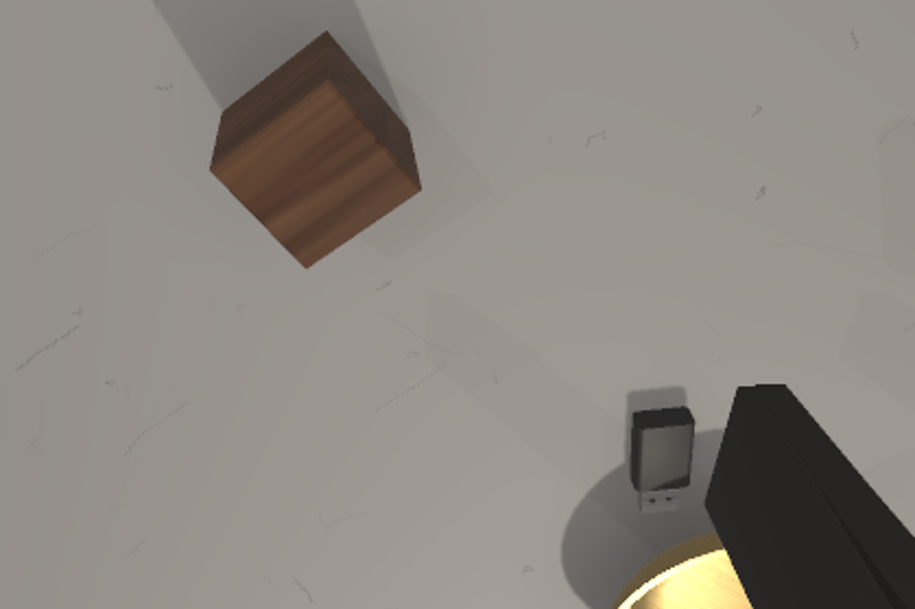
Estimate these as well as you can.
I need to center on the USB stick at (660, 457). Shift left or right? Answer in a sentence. Aligning the TCP with the USB stick at (660, 457) requires a shift to the right.
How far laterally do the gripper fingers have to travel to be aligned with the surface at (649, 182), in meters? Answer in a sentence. Relative to the jaws, the side-to-side position of the surface at (649, 182) is 0.087 meters right.
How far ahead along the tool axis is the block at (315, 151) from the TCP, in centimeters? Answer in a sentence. Looking down the gripper's axis, the fingertips are behind the block at (315, 151) by 9.3 centimeters.
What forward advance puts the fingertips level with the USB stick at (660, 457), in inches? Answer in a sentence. Looking down the gripper's axis, the fingertips are behind the USB stick at (660, 457) by 4.8 inches.
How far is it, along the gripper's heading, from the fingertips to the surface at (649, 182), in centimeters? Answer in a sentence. The forward distance from the fingertips along the gripper's pointing direction to the surface at (649, 182) is 12.8 centimeters.
